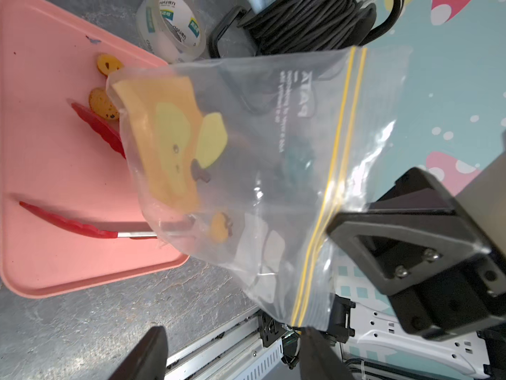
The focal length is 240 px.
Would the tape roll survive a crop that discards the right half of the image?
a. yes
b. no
a. yes
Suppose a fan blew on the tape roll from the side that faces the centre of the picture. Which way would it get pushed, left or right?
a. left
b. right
a. left
